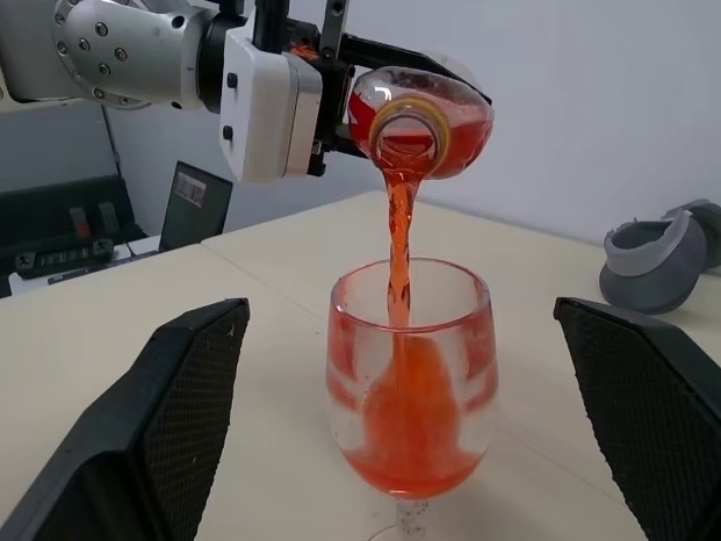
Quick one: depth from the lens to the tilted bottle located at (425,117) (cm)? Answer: That's 17.1 cm.
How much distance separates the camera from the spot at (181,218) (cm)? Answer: Roughly 96.6 cm.
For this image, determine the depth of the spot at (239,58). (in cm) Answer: 16.9 cm from the camera.
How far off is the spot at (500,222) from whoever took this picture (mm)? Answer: Somewhere near 728 mm.
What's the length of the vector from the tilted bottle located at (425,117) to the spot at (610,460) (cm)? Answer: About 13.0 cm, straight-line.
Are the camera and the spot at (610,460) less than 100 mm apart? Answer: yes
